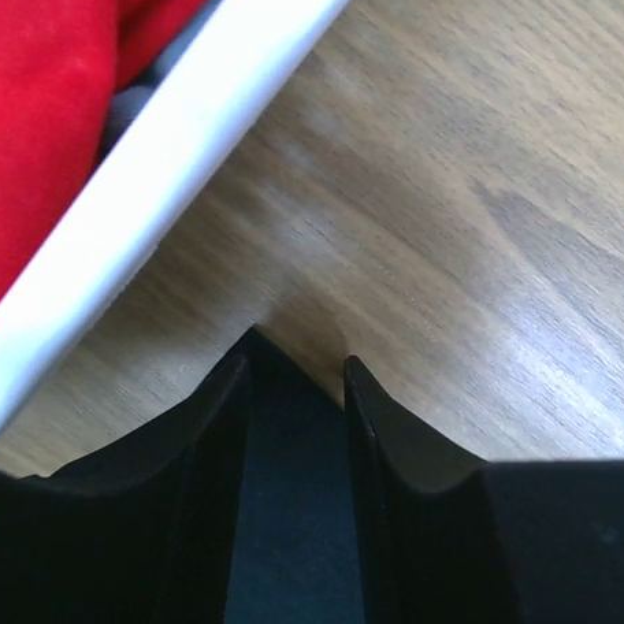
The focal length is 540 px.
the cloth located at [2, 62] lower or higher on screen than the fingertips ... Higher.
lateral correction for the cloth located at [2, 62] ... Left: 0.04 m.
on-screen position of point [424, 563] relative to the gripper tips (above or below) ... Below.
